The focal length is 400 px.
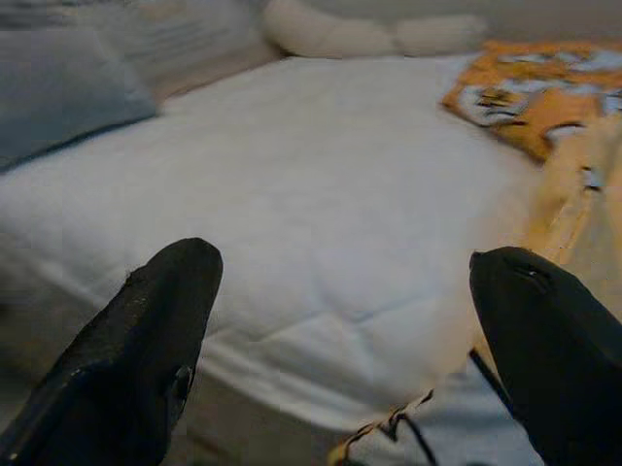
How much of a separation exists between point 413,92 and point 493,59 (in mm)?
320

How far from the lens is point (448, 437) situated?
274mm

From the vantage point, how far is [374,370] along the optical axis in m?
0.351

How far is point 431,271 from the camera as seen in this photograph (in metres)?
0.394

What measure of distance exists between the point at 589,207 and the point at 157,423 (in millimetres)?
340

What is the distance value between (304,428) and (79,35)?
3.117ft

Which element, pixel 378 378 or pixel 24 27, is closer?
pixel 378 378

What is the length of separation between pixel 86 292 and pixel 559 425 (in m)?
0.597

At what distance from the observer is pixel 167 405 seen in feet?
0.233

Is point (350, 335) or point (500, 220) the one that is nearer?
point (350, 335)

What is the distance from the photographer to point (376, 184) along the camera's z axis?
1.835ft

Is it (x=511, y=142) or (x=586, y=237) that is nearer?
(x=586, y=237)

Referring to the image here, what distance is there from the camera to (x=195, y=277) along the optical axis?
8.6 centimetres

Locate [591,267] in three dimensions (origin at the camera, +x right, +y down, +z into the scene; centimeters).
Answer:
(19.5, 2.3, 28.0)

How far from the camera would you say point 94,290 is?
53.9cm

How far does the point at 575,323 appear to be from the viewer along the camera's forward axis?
6.6cm

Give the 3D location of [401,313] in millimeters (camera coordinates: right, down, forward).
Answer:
(80, 72, 367)

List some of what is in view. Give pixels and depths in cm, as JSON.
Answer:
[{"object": "bare white mattress", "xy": [320, 195], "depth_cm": 55.0}]
